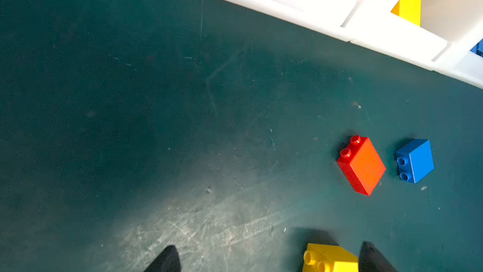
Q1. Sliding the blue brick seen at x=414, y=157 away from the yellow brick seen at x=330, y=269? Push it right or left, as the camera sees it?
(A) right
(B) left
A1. A

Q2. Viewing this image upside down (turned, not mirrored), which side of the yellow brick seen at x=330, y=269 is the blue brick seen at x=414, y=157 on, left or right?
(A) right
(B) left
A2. B

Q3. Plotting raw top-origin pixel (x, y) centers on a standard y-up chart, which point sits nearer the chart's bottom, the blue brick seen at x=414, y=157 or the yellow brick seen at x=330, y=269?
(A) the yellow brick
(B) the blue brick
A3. B

